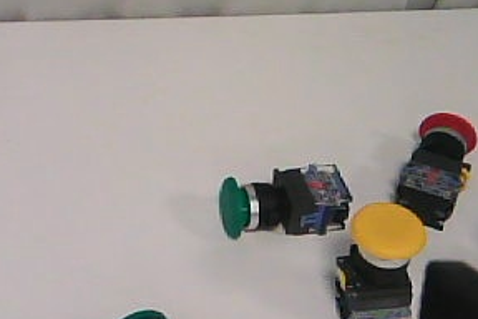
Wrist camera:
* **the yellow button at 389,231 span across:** 4 centimeters.
